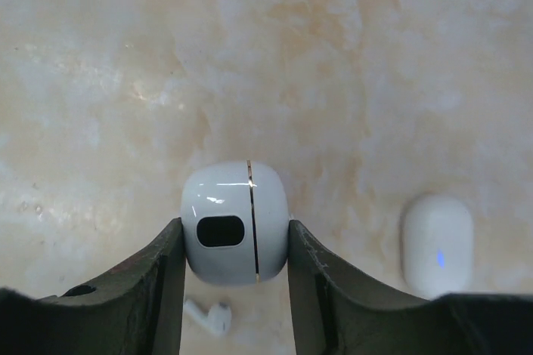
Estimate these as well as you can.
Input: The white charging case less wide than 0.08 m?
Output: Yes.
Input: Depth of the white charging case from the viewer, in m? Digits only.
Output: 0.124
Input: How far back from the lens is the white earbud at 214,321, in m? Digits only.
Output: 0.187
